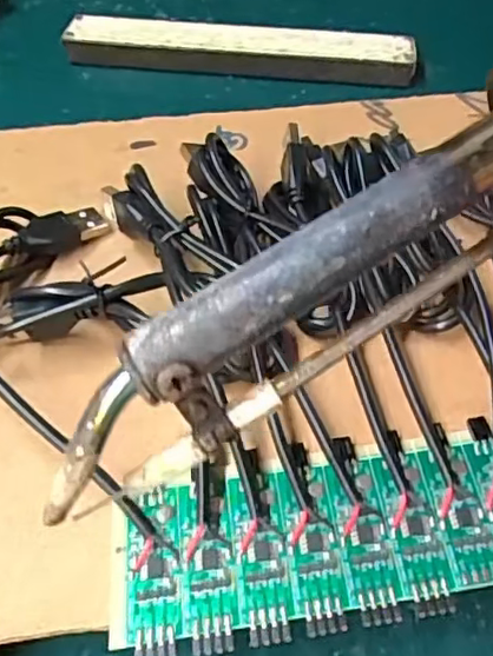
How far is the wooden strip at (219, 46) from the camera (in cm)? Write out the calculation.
Endpoints: (61, 37), (418, 62)
True span: about 20.3 cm
Span in the image = sqrt((418 - 61)^2 + (62 - 37)^2) = 358 px
Focal length: about 700 px
Depth = focal length * true span / span in the image = 700 * 20.3 / 358 = 39.7 cm
